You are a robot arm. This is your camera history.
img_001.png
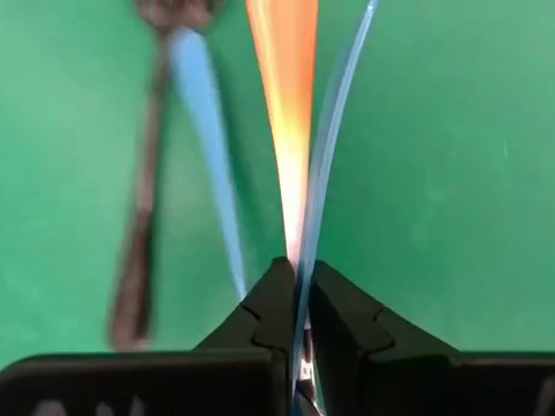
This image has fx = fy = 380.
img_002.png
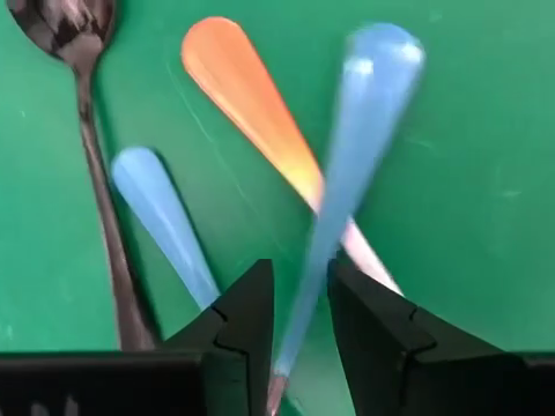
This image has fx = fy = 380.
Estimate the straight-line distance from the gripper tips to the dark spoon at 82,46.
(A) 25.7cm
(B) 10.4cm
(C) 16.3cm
B
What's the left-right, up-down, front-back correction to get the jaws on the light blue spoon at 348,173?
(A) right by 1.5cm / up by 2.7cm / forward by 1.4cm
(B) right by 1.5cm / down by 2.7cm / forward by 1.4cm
A
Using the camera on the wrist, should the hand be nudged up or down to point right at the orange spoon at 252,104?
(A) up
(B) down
A
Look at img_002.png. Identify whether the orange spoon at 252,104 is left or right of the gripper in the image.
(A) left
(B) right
A
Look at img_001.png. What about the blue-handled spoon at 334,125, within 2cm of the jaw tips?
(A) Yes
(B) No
B
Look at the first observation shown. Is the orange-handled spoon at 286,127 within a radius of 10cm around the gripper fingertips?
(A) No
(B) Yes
B
